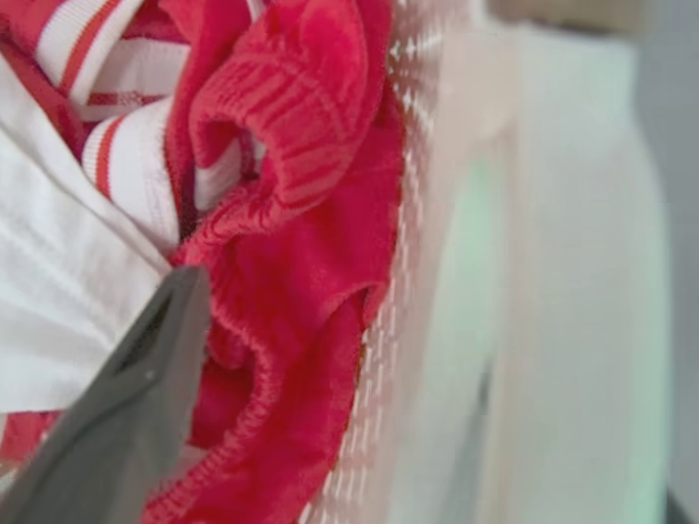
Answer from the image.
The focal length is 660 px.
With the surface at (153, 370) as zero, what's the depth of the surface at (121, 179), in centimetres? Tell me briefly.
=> It's 6.6 cm deeper.
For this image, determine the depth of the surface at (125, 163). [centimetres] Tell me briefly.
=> About 15.5 cm from the camera.
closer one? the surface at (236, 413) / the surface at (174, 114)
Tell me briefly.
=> The surface at (174, 114) is closer to the camera.
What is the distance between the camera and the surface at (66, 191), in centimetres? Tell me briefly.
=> It's 15.8 cm away.
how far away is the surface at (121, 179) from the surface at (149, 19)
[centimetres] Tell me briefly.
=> I'd say 4.4 cm.
